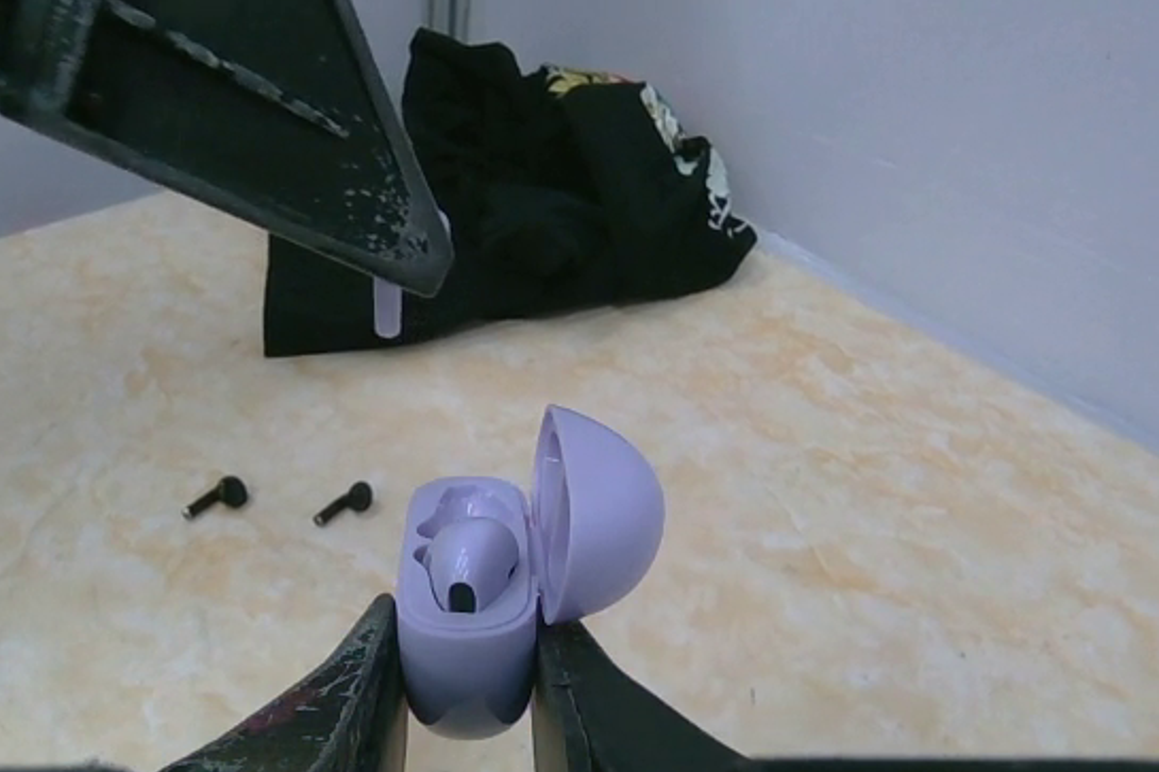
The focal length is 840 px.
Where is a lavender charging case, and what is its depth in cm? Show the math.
Position in the image: (494, 562)
Opposite edges: (404, 675), (617, 435)
Size in pixels = √((617 - 404)² + (675 - 435)²) = 321 px
True size ≈ 4.8 cm
Distance from the camera = focal length · true size / size in pixels = 840 · 4.8 / 321 = 12.6 cm
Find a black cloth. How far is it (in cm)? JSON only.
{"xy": [579, 200], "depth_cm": 54.0}
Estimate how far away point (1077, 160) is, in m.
0.486
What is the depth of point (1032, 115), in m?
0.494
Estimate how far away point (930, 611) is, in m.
0.412
